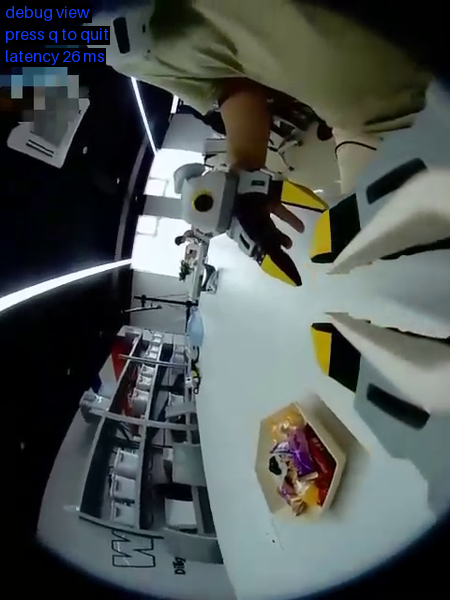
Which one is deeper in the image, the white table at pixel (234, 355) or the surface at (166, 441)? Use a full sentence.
Measured from the camera, the farther of the surface at (166, 441) and the white table at pixel (234, 355) is the surface at (166, 441).
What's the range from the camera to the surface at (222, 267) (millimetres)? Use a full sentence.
Seen from the camera, the surface at (222, 267) lies at a depth of 994 millimeters.
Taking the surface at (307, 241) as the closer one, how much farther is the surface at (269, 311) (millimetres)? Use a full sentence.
Behind the surface at (307, 241), at a greater camera distance, sits the surface at (269, 311), by 116 millimeters.
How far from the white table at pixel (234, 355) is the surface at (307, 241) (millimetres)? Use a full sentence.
Measured point to point, the surface at (307, 241) and the white table at pixel (234, 355) are 419 millimeters apart.
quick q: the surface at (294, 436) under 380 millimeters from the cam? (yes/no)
Yes
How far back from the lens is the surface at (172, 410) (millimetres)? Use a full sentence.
The surface at (172, 410) is at a depth of 2018 millimeters.
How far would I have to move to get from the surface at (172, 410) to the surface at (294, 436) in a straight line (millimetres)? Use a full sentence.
distance from the surface at (172, 410) to the surface at (294, 436) is roughly 2293 millimeters
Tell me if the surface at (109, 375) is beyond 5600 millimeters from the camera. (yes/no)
No
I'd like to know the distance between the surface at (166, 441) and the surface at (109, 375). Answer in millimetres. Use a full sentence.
A straight line from the surface at (166, 441) to the surface at (109, 375) would be 1872 millimeters long.
